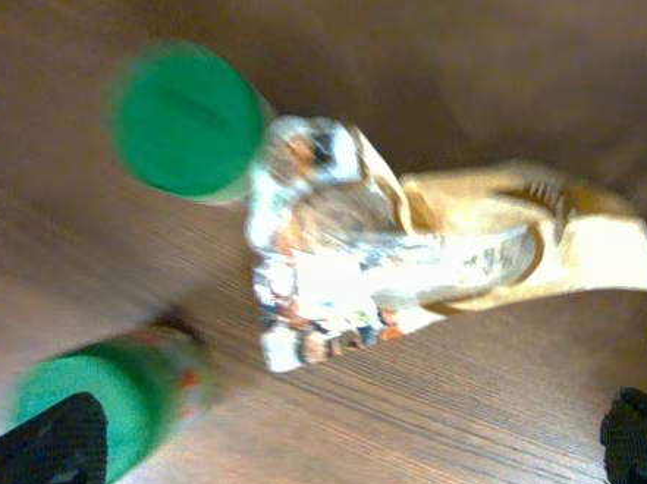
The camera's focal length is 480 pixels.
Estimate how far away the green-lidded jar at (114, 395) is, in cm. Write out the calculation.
Real size ≈ 6.0 cm
Edges: (78, 350), (156, 447)
Size in the image = √((156 - 78)² + (447 - 350)²) = 124 px
Depth = focal length × real size / size in the image = 480 × 6.0 / 124 = 23.2 cm
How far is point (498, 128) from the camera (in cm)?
28.7
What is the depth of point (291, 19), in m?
0.29
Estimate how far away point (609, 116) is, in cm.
28.3
